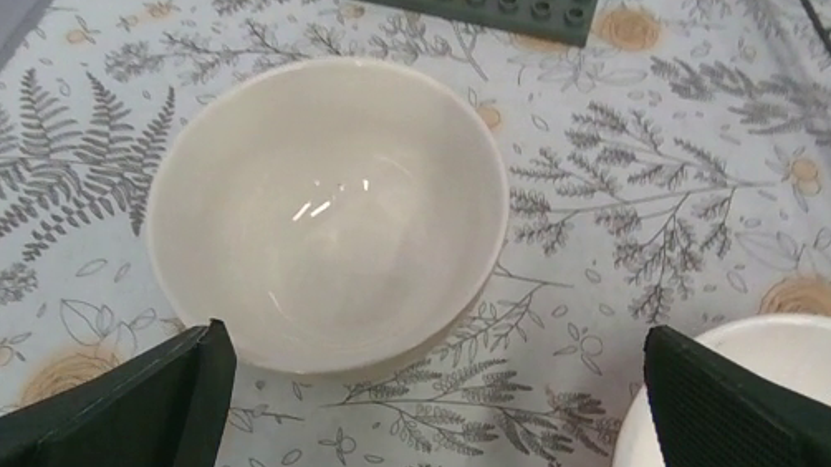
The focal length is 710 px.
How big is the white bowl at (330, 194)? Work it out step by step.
Real size: about 11.4 cm
Opposite edges: (155, 273), (501, 158)
Size in the image = sqrt((501 - 155)^2 + (273 - 158)^2) = 365 px
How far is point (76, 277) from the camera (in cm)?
28.7
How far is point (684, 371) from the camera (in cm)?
12.4
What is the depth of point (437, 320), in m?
0.21
